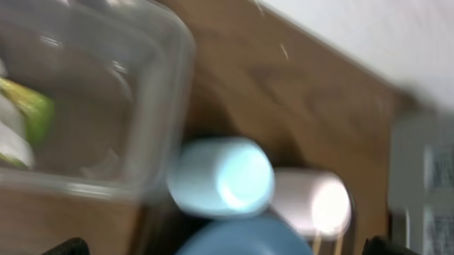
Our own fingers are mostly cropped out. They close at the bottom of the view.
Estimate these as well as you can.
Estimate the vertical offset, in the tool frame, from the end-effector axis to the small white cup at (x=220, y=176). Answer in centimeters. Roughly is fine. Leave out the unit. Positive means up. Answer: -5
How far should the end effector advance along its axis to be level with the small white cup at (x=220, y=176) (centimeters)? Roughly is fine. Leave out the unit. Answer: 12
